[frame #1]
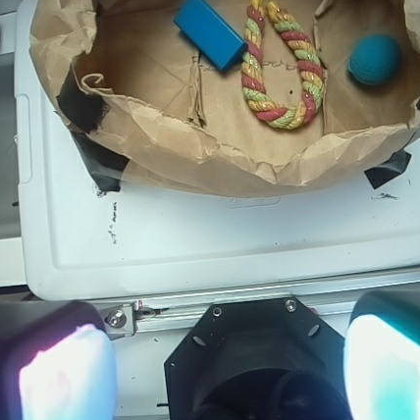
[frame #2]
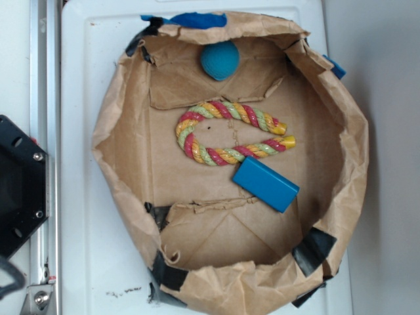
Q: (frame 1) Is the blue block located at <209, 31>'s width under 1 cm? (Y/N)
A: N.
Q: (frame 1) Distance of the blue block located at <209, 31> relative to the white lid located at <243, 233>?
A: 16.8 cm.
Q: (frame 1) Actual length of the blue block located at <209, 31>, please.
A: 6.5 cm.
